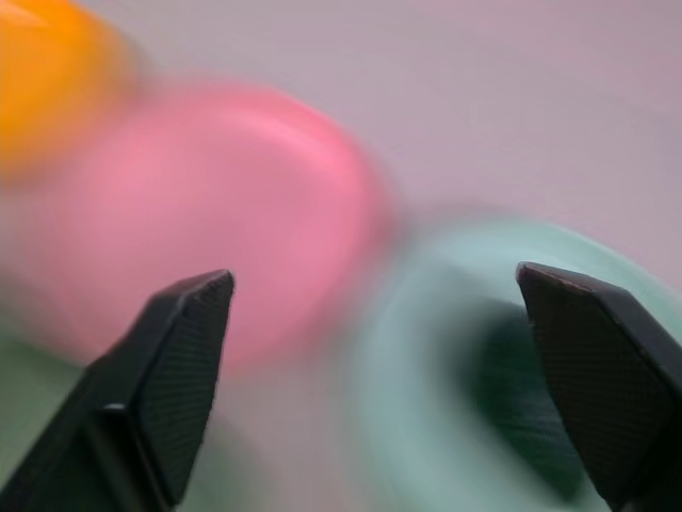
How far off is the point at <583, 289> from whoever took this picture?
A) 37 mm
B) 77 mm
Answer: B
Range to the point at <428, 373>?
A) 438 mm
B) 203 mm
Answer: B
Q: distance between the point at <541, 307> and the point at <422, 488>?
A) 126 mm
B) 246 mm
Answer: A
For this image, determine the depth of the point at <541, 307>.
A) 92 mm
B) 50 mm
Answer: A
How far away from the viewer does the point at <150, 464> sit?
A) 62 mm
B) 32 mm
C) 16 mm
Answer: A
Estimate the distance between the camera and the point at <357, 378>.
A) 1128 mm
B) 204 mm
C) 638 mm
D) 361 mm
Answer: B
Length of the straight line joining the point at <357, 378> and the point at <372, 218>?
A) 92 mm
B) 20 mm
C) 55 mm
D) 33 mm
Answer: A
